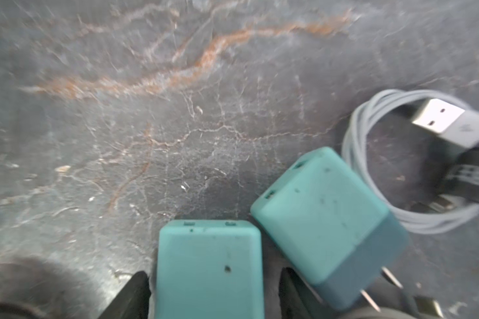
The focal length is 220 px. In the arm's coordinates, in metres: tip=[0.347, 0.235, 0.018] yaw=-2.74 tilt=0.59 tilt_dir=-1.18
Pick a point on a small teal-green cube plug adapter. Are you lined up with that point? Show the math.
Small teal-green cube plug adapter: at (208, 258)
Going straight down, the gripper lands at: (212, 288)
Offset right in the picture ~ -0.002 m
Offset up in the picture ~ 0.016 m
Picture right, in the arm's axes = (cos(yaw), sin(yaw)) = (cos(-2.74), sin(-2.74)) = (-0.920, -0.391)
Picture up, in the arm's axes = (-sin(yaw), cos(yaw)) = (0.391, -0.920)
Move = offset right * picture right + offset up * picture up = -0.002 * (-0.920, -0.391) + 0.016 * (0.391, -0.920) = (0.008, -0.014) m
Target = tip + move = (0.347, 0.235) + (0.008, -0.014) = (0.355, 0.221) m
Distance to move = sqrt(0.008**2 + (-0.014)**2) = 0.016 m
Lined up (within 0.02 m)? 0.016 < 0.02, so yes
